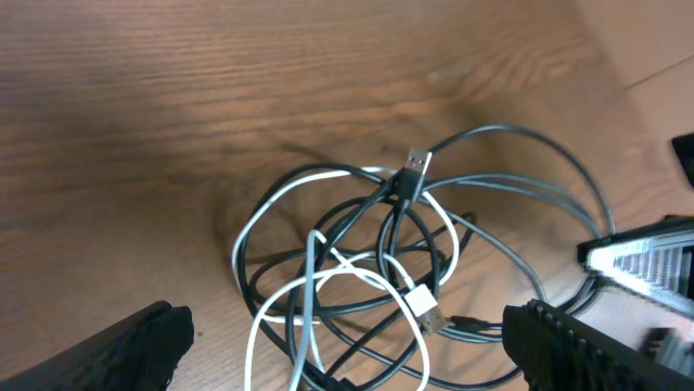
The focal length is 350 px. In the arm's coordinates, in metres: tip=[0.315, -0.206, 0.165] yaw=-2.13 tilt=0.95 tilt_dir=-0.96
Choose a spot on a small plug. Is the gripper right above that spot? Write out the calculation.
Small plug: pixel (420, 299)
Spot straight below the gripper: (223, 331)
Error right in the picture ≈ 0.105 m
Error up in the picture ≈ 0.021 m
Picture right, in the arm's axes = (cos(yaw), sin(yaw)) = (cos(-2.13), sin(-2.13)) = (-0.531, -0.848)
Picture up, in the arm's axes = (-sin(yaw), cos(yaw)) = (0.848, -0.531)
Move = error right × picture right + error up × picture up = 0.105 × (-0.531, -0.848) + 0.021 × (0.848, -0.531) = (-0.038, -0.100) m
Goal = tip + move = (0.315, -0.206) + (-0.038, -0.100) = (0.277, -0.306) m
Distance to move = √((-0.038)² + (-0.100)²) = 0.107 m
Lined up (within 0.02 m)? 0.107 ≥ 0.02, so no
